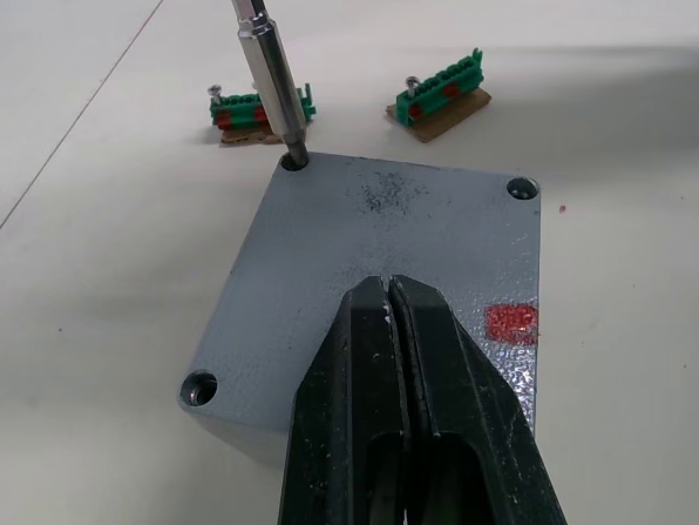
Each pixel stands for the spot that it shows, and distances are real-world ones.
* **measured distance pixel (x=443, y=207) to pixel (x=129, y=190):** 16.0 centimetres
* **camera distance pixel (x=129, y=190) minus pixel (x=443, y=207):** 9.7 centimetres
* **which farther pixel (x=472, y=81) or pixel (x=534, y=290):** pixel (x=472, y=81)
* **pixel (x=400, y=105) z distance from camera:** 21.5 centimetres
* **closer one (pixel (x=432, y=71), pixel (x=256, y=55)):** pixel (x=256, y=55)
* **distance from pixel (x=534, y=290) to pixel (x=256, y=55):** 9.0 centimetres
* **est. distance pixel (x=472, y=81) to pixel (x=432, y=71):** 3.4 centimetres
